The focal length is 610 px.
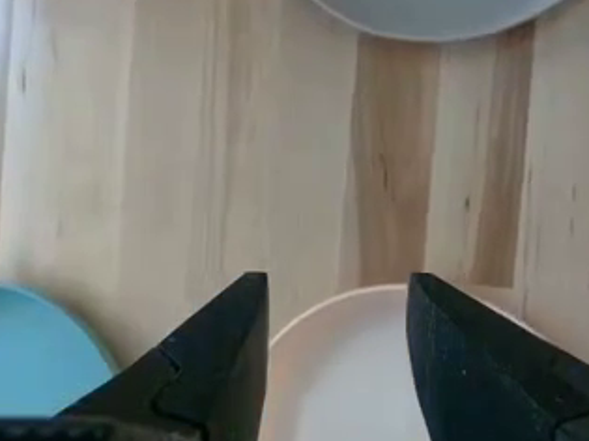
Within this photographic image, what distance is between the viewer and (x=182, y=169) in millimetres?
351

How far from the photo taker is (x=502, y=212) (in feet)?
0.994

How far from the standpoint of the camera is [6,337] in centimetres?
38.7

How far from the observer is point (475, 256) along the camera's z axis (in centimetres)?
30.8

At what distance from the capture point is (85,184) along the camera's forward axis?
36.9 centimetres

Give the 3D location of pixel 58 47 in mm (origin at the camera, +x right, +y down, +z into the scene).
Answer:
(-147, -108, 370)

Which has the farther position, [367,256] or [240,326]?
[367,256]

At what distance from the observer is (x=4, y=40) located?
381 mm

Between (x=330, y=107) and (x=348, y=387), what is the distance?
151 mm

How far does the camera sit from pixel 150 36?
0.352 m

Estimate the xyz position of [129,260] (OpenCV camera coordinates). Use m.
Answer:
(-0.099, 0.024, 0.363)

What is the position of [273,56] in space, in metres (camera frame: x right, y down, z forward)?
(-0.012, -0.091, 0.332)

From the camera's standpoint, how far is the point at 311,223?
33.1cm

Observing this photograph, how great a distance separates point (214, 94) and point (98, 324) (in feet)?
0.515

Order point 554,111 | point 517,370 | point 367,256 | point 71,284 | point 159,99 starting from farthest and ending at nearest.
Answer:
point 71,284, point 159,99, point 367,256, point 554,111, point 517,370

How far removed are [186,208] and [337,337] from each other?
11.3 centimetres

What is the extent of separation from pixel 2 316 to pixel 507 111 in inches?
12.78

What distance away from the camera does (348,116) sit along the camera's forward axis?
32.2cm

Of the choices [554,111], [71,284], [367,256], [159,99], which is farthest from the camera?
[71,284]

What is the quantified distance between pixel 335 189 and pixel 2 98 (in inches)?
8.90

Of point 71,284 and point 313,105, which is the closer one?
point 313,105

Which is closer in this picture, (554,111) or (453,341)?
(453,341)

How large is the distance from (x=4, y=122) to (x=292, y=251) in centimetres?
20.7
